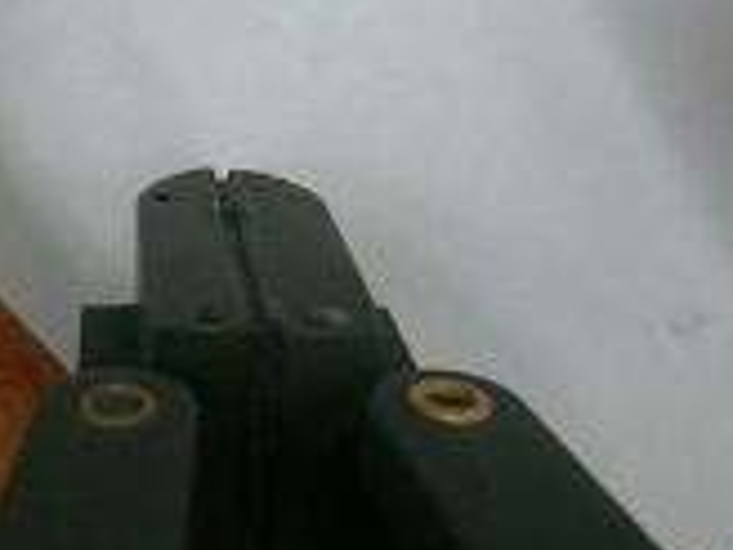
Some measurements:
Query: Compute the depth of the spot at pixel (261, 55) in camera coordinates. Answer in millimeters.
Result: 120mm.
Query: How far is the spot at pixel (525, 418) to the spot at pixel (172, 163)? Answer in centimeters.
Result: 5.8cm.
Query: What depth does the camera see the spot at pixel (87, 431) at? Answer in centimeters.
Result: 6.6cm.
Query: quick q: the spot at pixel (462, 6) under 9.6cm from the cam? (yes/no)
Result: No.
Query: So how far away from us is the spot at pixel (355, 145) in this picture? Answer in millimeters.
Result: 119mm.
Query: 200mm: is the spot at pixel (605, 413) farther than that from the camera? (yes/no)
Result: No.
